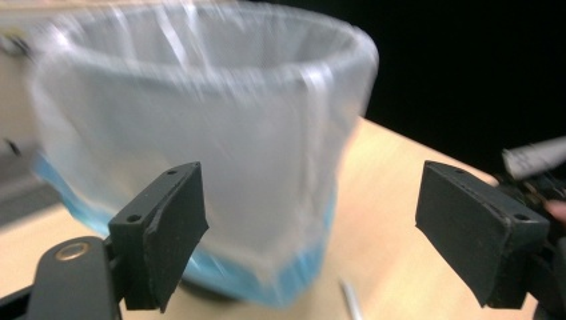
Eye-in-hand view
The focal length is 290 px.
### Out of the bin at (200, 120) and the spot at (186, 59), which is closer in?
the bin at (200, 120)

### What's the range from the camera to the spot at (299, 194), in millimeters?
200 mm

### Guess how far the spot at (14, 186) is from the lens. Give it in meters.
1.380 m

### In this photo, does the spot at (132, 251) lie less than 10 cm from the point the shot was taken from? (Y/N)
Y

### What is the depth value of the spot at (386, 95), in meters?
1.331 m

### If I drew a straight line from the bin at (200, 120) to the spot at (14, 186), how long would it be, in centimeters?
175.6 cm

